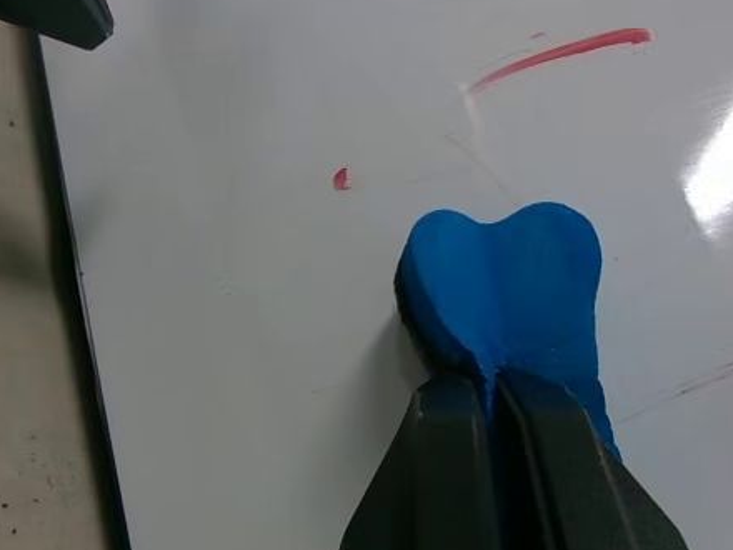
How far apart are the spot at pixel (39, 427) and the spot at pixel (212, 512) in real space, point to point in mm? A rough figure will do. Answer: 43 mm
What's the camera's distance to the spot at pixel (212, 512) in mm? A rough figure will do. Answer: 125 mm
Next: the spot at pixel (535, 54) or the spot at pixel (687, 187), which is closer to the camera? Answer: the spot at pixel (687, 187)
